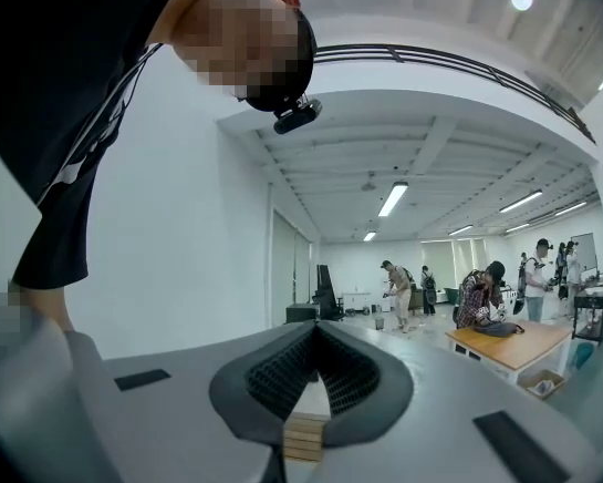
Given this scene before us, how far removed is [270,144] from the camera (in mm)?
1702

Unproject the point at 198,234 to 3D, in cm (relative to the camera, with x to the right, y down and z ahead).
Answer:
(-67.4, -4.5, 101.2)

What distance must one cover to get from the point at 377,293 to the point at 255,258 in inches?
170.91

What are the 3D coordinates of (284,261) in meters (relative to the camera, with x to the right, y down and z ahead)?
(-0.328, 0.404, 3.264)

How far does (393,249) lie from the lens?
4.829m

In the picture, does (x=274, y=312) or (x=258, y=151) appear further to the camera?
(x=274, y=312)

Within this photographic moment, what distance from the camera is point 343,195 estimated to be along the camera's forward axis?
287.7 cm

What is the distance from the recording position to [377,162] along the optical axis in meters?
1.901

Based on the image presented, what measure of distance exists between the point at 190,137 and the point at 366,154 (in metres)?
1.799

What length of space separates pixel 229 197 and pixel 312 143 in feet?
3.519

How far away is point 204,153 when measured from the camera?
102.5 centimetres

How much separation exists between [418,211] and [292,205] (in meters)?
2.936

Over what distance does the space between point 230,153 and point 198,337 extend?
1.435 metres

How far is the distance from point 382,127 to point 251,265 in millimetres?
1928

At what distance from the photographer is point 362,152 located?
1.757 metres

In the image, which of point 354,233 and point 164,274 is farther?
point 354,233

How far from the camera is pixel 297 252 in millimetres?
4078

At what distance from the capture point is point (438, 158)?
5.344 feet

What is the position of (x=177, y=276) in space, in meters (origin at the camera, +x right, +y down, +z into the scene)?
(-0.706, 0.198, 0.835)

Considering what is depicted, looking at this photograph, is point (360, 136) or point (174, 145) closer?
point (174, 145)

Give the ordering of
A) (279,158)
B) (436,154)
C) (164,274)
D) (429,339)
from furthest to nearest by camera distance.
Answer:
(429,339)
(279,158)
(436,154)
(164,274)

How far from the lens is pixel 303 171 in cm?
220.2

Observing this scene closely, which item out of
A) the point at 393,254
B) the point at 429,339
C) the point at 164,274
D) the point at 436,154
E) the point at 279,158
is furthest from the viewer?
the point at 393,254
